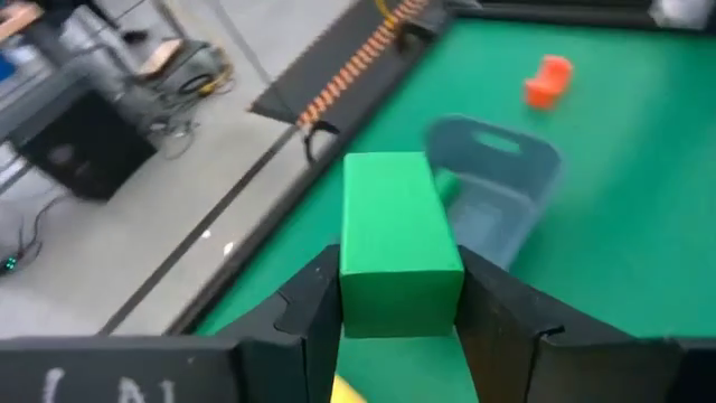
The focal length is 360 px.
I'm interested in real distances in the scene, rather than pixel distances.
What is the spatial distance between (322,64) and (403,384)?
7.715 feet

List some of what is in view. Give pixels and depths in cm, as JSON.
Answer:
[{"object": "green block", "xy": [397, 246], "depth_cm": 9.3}]

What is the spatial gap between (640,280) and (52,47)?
3204mm

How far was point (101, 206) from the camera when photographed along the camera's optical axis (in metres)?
2.151

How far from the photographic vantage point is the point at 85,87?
201.1 cm

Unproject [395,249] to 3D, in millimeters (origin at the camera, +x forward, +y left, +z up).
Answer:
(92, -9, -11)

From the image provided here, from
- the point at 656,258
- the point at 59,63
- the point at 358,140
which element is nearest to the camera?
the point at 656,258

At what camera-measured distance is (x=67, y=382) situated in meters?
0.037

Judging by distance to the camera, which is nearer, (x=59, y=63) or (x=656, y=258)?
(x=656, y=258)

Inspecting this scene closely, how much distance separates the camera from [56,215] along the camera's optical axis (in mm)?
2218

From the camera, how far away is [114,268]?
5.921 ft

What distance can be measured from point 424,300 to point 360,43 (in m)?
2.579

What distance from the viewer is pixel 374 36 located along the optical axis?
243.0 cm

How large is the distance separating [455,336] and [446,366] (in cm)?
2.8

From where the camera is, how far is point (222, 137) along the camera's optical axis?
224.5 centimetres

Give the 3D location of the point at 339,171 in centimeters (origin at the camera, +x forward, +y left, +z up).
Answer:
(50.9, 3.0, 4.7)

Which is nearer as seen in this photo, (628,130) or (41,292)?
(628,130)

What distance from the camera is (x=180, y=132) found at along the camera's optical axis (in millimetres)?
2411
